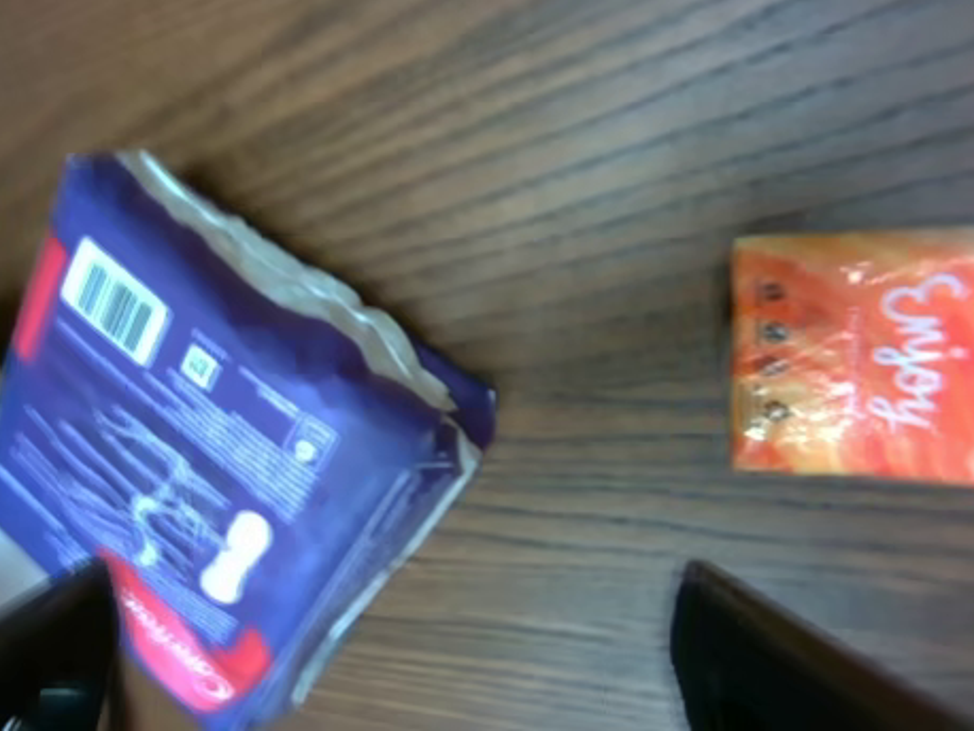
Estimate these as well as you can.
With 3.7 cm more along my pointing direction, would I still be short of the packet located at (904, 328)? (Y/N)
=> Y
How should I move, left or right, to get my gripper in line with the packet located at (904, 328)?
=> Right, no doubt.
